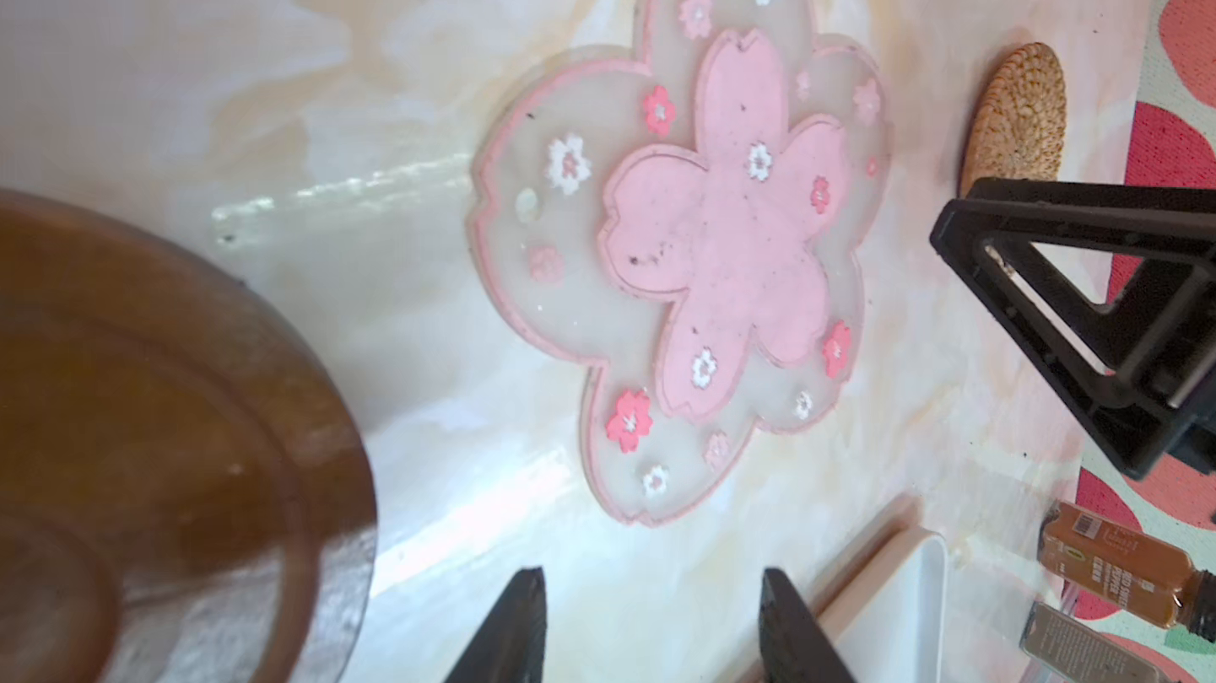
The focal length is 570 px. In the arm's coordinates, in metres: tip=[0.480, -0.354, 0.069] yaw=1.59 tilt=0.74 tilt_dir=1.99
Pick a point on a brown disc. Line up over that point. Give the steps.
Brown disc: at (71, 476)
Where the gripper would land: (522, 473)
Gap right in the image ≈ -0.069 m
Gap up in the image ≈ 0.028 m
Image right, in the arm's axes = (cos(yaw), sin(yaw)) = (cos(1.59), sin(1.59)) = (-0.019, 1.000)
Image up, in the arm's axes = (-sin(yaw), cos(yaw)) = (-1.000, -0.019)
Move = gap right × image right + gap up × image up = -0.069 × (-0.019, 1.000) + 0.028 × (-1.000, -0.019) = (-0.027, -0.070) m
Target = tip + move = (0.480, -0.354) + (-0.027, -0.070) = (0.453, -0.424) m
Length of the move = √((-0.027)² + (-0.070)²) = 0.075 m
Lined up to begin with (within 0.02 m)? 0.075 ≥ 0.02, so no
